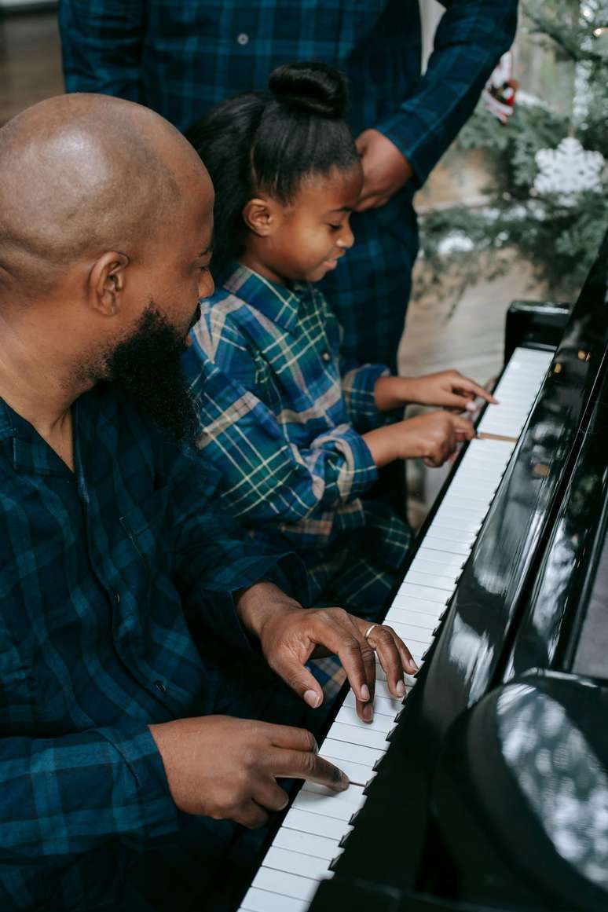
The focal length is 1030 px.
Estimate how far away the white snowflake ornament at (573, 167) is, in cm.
299.0
